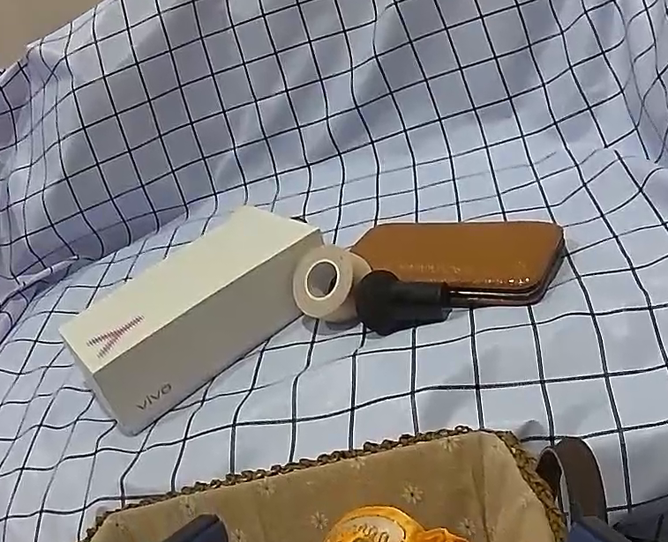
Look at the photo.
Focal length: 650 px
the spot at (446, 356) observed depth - 0.342m
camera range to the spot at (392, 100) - 0.589m
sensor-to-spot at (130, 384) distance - 0.377m
